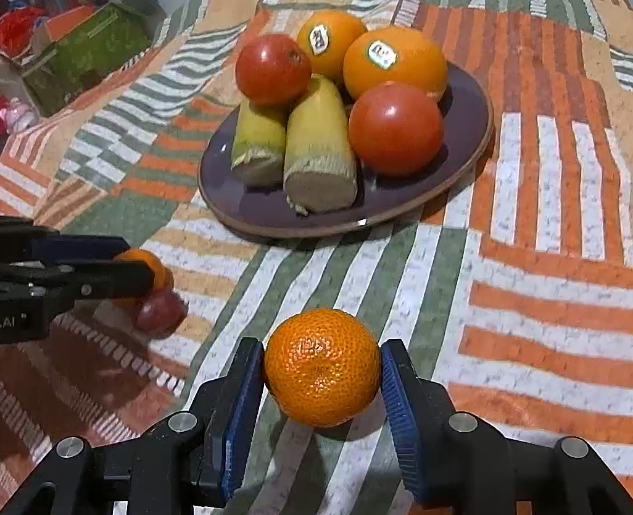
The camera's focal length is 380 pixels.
In this image, which is closer: the spot at column 31, row 196 or the small dark red fruit at column 160, row 311?
Options: the small dark red fruit at column 160, row 311 | the spot at column 31, row 196
=> the small dark red fruit at column 160, row 311
Distance of the dark purple plate at column 472, row 121 from camera < 20 inches?
Options: Yes | No
=> Yes
distance camera the spot at column 165, row 322
Options: 4.1 inches | 12.2 inches | 7.1 inches
=> 7.1 inches
Is the spot at column 493, row 257 at a shallower depth than the spot at column 114, row 9?
Options: No | Yes
=> Yes
Is the spot at column 529, row 286 less than 3 inches from the camera?
Options: No | Yes
=> No
